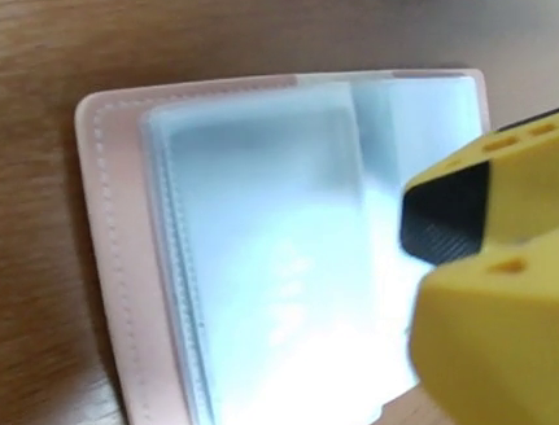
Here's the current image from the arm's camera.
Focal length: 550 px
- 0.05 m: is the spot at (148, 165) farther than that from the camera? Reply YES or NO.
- YES
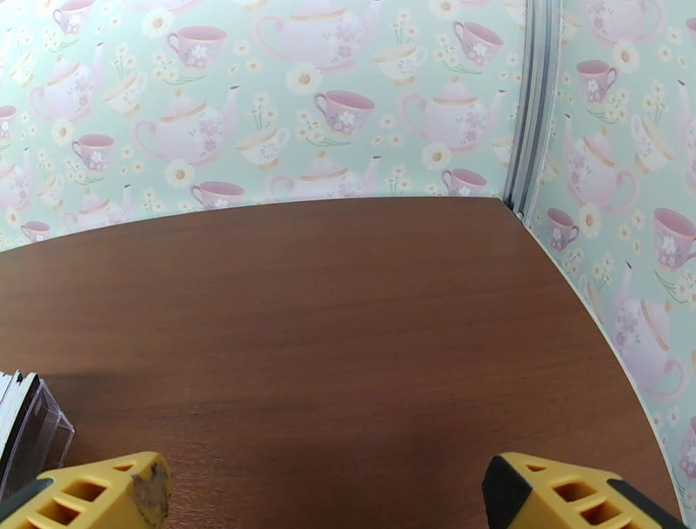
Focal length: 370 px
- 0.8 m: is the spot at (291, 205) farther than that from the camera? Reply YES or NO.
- NO
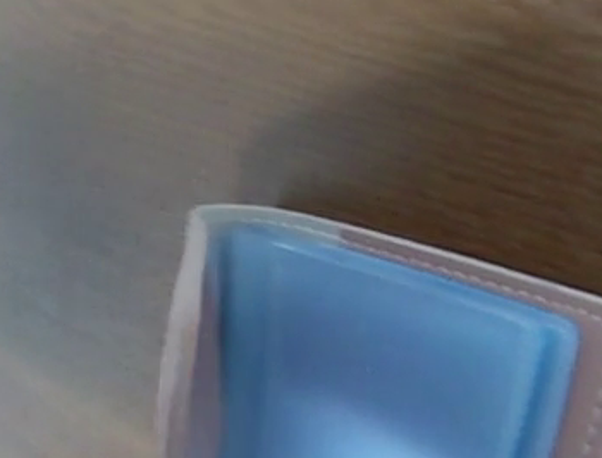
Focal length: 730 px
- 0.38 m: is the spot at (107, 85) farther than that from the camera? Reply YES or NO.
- NO
